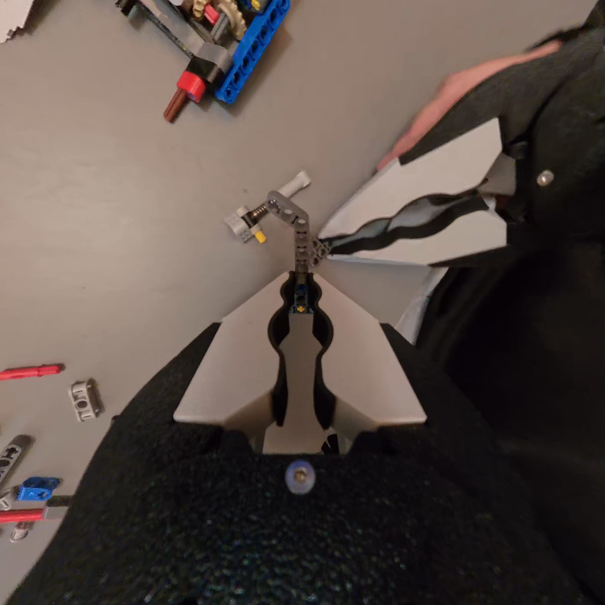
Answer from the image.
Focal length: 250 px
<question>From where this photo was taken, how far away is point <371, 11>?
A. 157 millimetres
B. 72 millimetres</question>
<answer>A</answer>
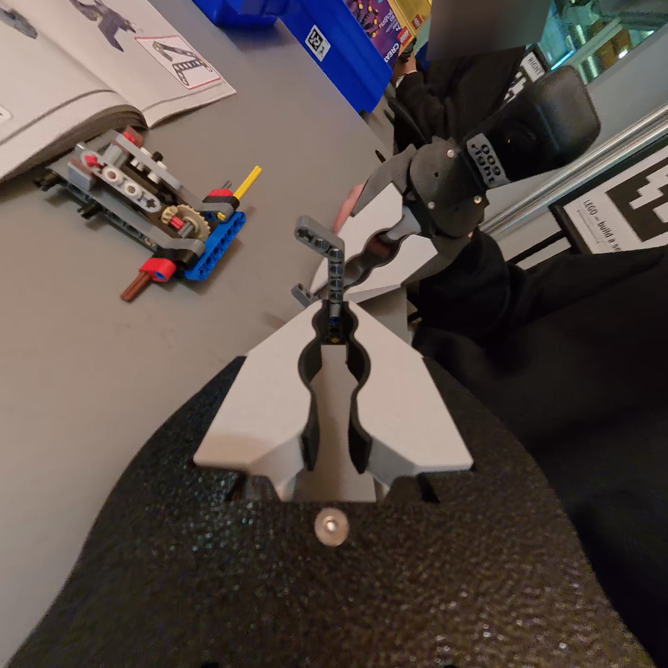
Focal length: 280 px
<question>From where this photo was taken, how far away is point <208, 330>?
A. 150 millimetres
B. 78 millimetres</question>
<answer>A</answer>
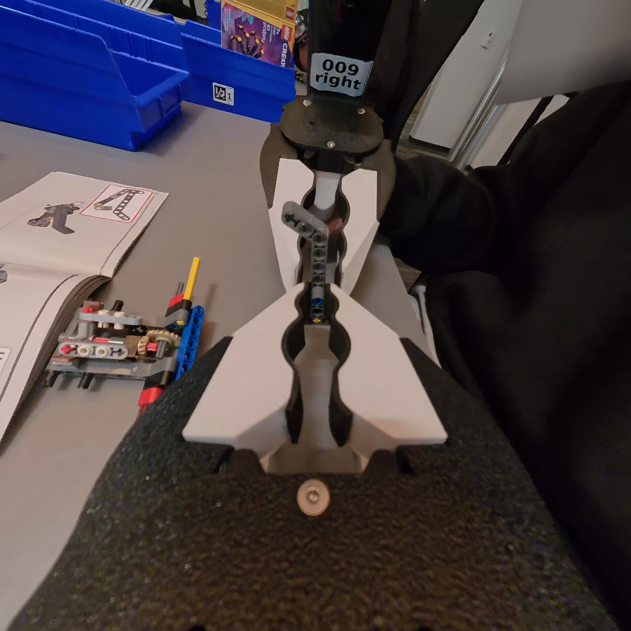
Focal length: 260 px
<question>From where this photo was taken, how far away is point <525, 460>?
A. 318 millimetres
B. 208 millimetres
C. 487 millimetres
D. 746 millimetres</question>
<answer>B</answer>
